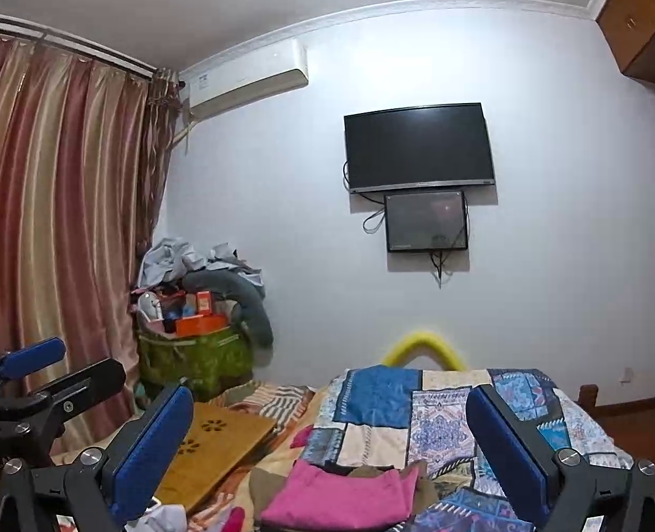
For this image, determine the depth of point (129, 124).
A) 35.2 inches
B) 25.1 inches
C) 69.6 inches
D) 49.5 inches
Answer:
C
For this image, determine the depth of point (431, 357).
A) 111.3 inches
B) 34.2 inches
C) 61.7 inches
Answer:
C
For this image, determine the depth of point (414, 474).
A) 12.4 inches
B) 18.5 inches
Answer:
B
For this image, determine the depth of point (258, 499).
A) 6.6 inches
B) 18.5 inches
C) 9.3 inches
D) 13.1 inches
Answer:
B
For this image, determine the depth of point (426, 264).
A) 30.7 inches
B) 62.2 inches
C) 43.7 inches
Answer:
B
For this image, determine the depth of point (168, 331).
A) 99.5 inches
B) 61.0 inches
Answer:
B
